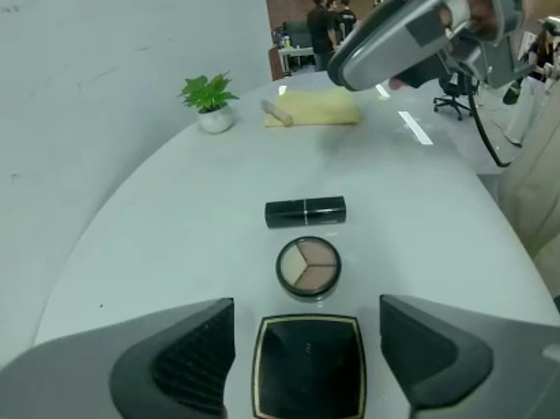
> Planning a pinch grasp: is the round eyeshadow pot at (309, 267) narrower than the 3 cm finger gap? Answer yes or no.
no
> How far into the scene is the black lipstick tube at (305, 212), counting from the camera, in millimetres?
about 180 mm
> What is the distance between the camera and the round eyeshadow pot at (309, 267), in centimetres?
about 14.9 cm
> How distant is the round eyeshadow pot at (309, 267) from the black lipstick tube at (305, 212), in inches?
about 2.0 in
